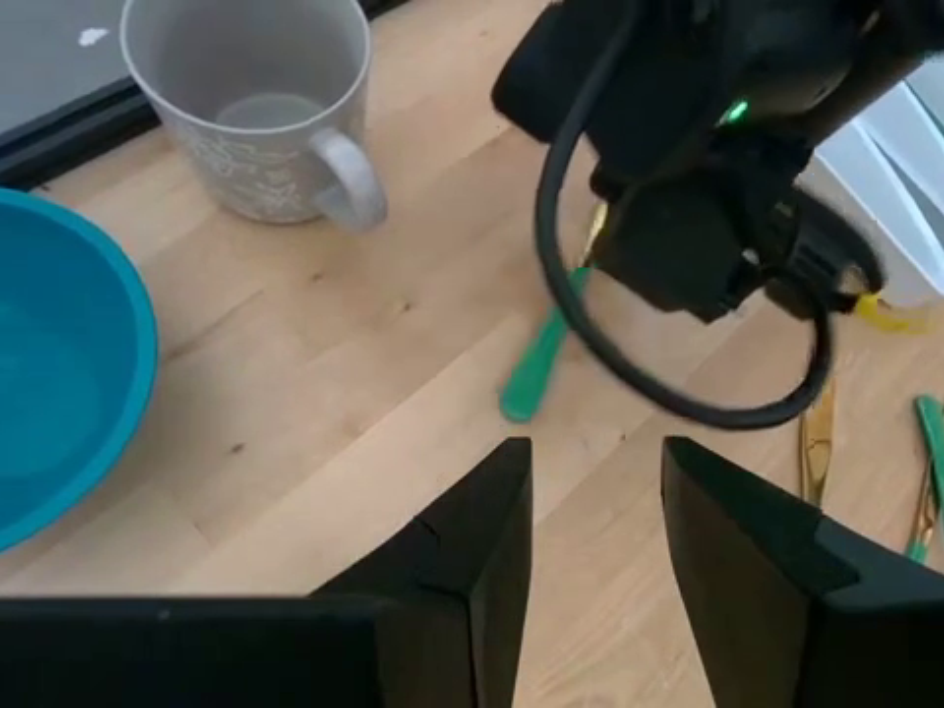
**Question:** Seen from the wrist camera, is moving the blue bowl located at (26, 303) toward the mug a move to the right or to the left?
A. left
B. right
**Answer:** B

**Question:** To get to the blue bowl located at (26, 303), what vertical direction in the photo does the mug need to move in?
A. up
B. down
**Answer:** B

**Question:** With a forward move of 10 inches, do the fingertips end up beyond where they'd be level with the blue bowl located at (26, 303)?
A. No
B. Yes
**Answer:** B

